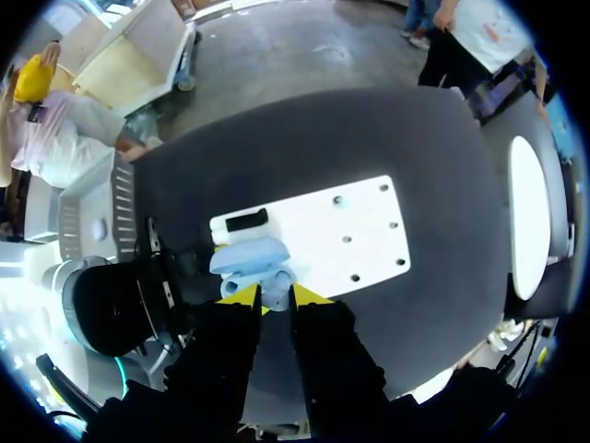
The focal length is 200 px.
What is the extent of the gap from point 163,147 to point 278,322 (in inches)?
15.35

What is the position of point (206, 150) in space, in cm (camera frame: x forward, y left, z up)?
(31.3, 13.7, 11.4)

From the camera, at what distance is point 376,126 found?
0.947 ft

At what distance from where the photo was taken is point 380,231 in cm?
26.8

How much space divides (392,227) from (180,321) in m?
0.295

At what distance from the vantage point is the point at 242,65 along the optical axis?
3.667ft

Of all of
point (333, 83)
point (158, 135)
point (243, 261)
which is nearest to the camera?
point (243, 261)

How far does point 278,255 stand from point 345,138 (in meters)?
0.259

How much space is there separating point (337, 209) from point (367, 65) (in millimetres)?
1406

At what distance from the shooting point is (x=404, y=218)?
0.270 meters

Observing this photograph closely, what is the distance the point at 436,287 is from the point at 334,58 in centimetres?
149.6

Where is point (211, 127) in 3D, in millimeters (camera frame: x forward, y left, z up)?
(318, 133, 162)

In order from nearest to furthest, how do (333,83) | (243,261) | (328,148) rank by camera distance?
(243,261) → (328,148) → (333,83)

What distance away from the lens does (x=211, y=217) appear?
30.0cm

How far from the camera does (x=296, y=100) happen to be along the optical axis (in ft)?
1.012

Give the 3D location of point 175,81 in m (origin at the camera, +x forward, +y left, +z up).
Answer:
(1.111, 0.867, 1.072)

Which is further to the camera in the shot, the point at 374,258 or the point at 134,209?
the point at 134,209

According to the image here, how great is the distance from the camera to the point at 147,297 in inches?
4.81

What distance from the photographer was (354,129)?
0.959 feet

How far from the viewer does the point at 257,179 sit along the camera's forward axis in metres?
0.299

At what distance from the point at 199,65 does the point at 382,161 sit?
5.605 feet

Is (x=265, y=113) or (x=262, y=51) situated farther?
(x=262, y=51)

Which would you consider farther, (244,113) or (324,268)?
(244,113)
